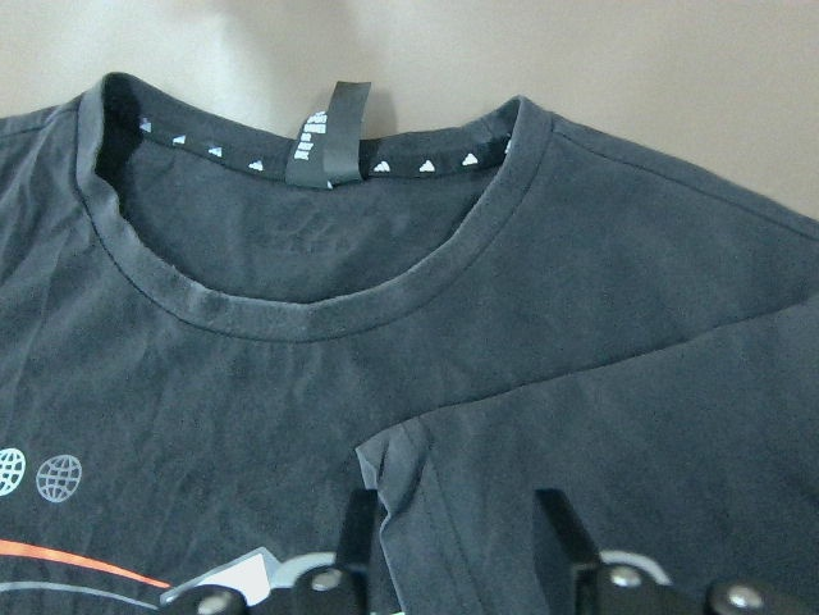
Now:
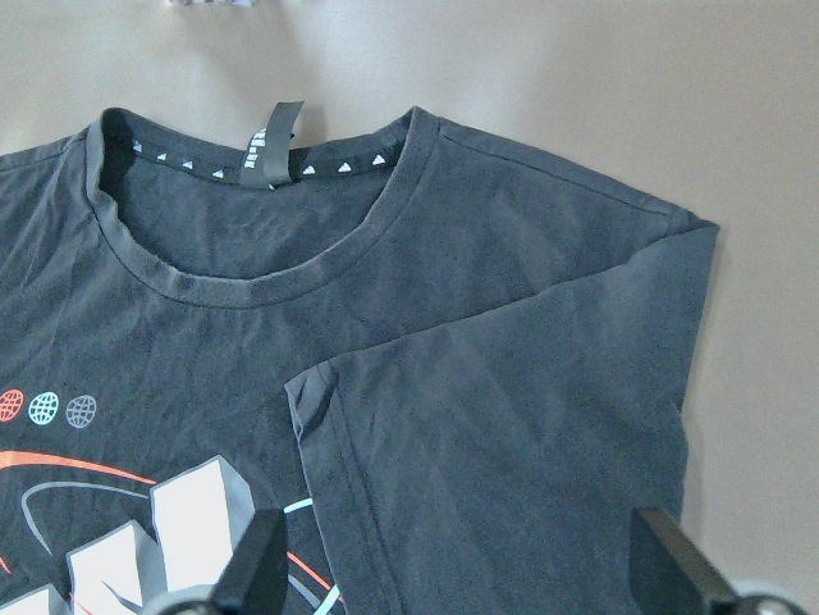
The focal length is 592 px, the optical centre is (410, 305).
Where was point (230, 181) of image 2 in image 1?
[273, 175]
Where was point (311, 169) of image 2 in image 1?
[385, 166]
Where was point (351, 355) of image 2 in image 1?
[450, 411]
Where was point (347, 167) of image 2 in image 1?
[430, 166]
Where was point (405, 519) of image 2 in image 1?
out of view
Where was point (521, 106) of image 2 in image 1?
[644, 106]
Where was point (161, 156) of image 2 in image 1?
[179, 139]
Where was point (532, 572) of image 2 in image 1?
out of view
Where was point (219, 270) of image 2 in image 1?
[259, 290]
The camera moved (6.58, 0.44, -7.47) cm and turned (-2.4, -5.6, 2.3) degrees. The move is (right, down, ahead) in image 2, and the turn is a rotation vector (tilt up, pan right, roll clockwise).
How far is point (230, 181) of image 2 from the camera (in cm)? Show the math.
Same point in image 1: (273, 175)
Lens distortion: small
Corrected for the turn = (273, 175) rotated by (2.4, 5.6, -2.3) degrees = (326, 156)
Parallax in x = 326 − 230 = 96 px
Pixels from centre = 326 − 410 = -84 px
Depth = (focal length × move right − pixels from centre × move ahead) / parallax = (592 × 6.58 − (-84) × (-7.47)) / 96 = (3895.36 − 627.48) / 96 = 3267.88 / 96 = 34.0 cm
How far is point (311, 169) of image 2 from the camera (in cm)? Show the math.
Same point in image 1: (385, 166)
Lens distortion: small
Corrected for the turn = (385, 166) rotated by (2.4, 5.6, -2.3) degrees = (437, 139)
Parallax in x = 437 − 311 = 126 px
Pixels from centre = 437 − 410 = 27 px
Depth = (focal length × move right − pixels from centre × move ahead) / parallax = (592 × 6.58 − 27 × (-7.47)) / 126 = (3895.36 − (-201.69)) / 126 = 4097.05 / 126 = 32.5 cm
